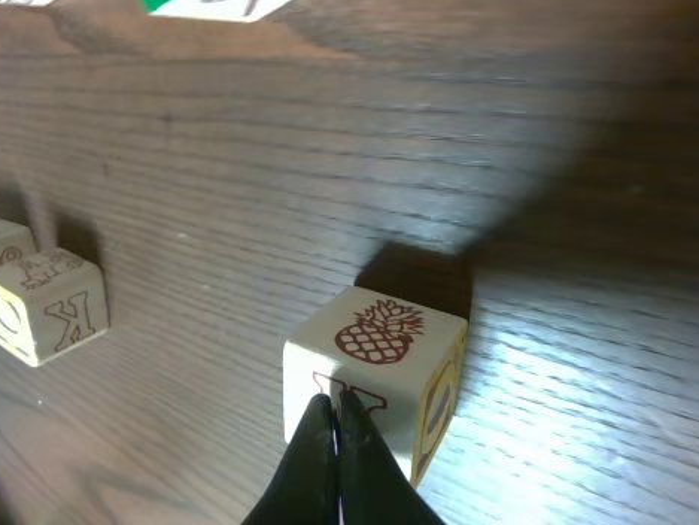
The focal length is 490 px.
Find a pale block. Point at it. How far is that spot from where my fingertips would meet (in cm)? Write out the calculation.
Where the fingertips would meet: pixel (329, 432), depth ≈ 9.5 cm
Pale block: pixel (42, 293), depth ≈ 16.6 cm
Forward = object depth - fingertip depth = 16.6 - 9.5 = 7.1 cm
Right of the fingertips ≈ -9.9 cm
Down from the fingertips ≈ -2.1 cm
Straight-line distance = sqrt(forward^2 + right^2 + down^2) = sqrt(7.1^2 + (-9.9)^2 + (-2.1)^2) = 12.4 cm
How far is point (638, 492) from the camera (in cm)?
10.2
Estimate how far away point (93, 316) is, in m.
0.184
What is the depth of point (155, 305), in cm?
17.2
